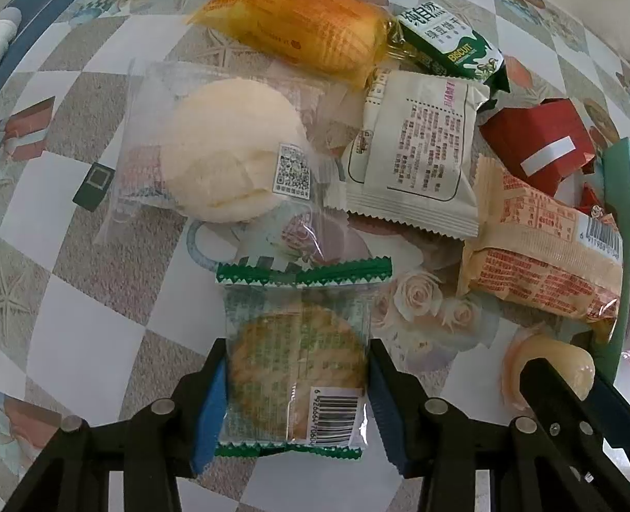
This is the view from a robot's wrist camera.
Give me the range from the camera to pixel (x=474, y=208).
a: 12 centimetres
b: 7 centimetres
a
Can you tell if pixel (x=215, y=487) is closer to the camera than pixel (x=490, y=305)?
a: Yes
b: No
a
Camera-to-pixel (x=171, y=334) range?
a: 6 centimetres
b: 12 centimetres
b
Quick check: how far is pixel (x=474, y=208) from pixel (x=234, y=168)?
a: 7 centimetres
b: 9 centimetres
b
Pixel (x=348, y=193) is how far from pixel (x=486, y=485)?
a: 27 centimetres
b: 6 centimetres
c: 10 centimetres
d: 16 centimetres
d
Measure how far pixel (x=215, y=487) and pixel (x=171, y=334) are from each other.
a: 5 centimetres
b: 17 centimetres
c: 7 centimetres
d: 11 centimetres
c
